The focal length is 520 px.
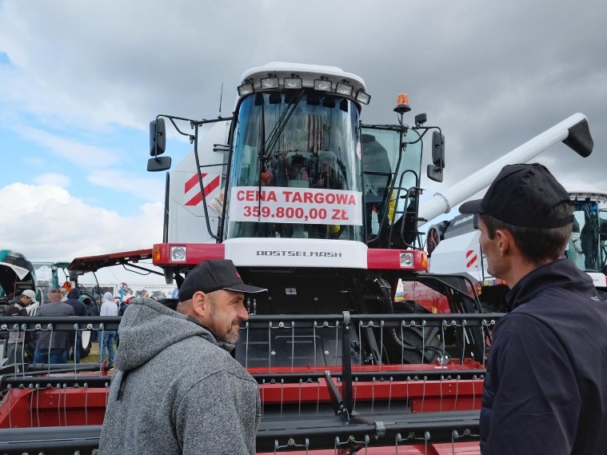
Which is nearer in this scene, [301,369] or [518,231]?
[518,231]

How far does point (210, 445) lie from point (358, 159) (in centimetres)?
430

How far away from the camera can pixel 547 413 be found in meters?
1.10

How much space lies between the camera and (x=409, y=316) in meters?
3.31

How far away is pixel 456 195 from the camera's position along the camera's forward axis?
929cm

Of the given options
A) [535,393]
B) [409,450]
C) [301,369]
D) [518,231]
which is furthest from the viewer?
[301,369]

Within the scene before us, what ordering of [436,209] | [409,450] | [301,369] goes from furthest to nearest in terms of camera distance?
[436,209], [301,369], [409,450]

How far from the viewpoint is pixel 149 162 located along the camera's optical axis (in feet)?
17.2

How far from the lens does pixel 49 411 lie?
377 cm

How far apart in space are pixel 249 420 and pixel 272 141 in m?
3.89

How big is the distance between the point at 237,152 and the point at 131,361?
3965 mm

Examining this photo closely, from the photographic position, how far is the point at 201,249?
467 centimetres

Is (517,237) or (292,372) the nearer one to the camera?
(517,237)

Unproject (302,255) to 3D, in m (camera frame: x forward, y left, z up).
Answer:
(4.64, 0.01, -0.25)

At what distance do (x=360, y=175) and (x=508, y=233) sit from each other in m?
4.01

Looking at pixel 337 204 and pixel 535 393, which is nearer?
pixel 535 393

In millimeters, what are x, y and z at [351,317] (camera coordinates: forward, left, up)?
(3138, -291, -547)

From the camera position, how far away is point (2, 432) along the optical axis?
2.36 metres

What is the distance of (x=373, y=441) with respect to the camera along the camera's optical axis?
8.60ft

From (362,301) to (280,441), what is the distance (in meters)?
3.00

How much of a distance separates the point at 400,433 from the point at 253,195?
2.89 m

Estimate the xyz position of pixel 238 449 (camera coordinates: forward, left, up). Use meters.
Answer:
(1.35, 0.17, -0.58)

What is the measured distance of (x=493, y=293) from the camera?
12241mm
